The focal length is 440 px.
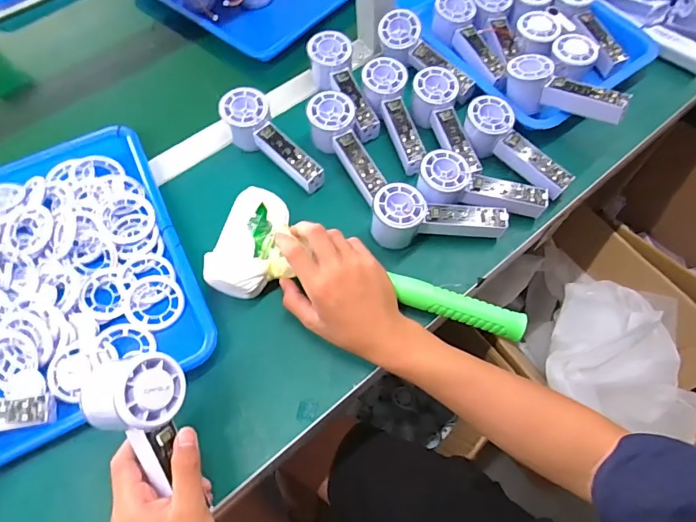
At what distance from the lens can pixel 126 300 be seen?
491 mm

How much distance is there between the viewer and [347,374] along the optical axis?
45.1 centimetres

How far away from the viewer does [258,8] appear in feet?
2.36

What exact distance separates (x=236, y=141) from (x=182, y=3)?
1.001 ft

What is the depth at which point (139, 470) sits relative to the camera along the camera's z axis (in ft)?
1.23

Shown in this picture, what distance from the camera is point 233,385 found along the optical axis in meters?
0.46

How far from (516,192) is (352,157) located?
196 mm

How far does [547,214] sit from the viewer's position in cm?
53.0

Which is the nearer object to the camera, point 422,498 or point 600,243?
point 422,498

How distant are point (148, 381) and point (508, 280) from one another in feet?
2.70

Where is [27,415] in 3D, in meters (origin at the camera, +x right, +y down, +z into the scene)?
(-0.288, 0.139, 0.420)

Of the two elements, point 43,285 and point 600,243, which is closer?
point 43,285

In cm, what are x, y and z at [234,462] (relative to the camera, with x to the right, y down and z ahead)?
(-10.8, 19.4, 43.2)

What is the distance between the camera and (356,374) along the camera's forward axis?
0.45m

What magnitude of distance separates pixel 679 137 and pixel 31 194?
132.5 cm

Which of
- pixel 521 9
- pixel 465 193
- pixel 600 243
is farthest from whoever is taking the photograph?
pixel 600 243

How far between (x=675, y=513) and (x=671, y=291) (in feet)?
2.39

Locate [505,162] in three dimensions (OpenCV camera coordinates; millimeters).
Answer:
(197, -122, 538)

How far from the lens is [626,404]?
2.426 feet

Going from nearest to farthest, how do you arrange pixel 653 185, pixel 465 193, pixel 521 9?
1. pixel 465 193
2. pixel 521 9
3. pixel 653 185

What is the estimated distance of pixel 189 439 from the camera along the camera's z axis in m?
0.38

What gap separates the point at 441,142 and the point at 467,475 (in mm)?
484

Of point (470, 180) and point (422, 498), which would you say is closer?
point (470, 180)
